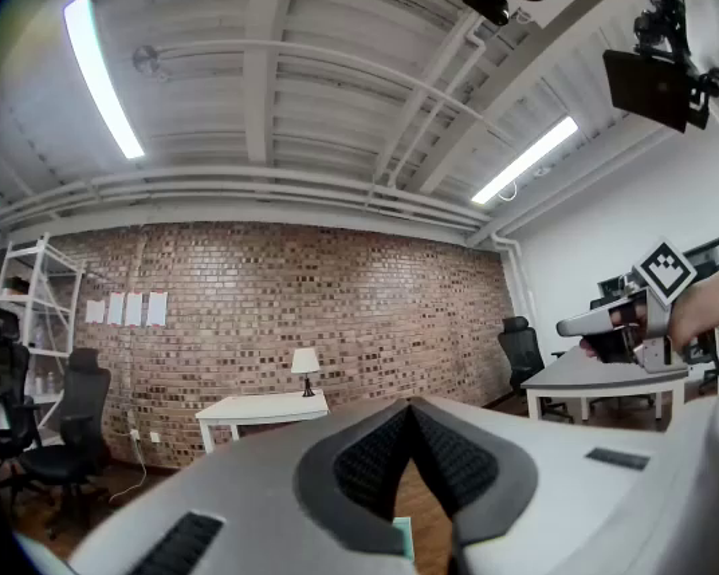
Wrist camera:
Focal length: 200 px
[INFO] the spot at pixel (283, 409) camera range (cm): 109.0
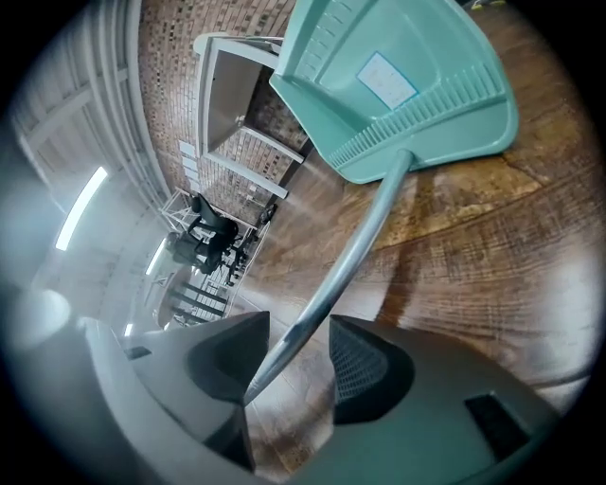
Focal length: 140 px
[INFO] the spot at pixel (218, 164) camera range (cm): 156.2
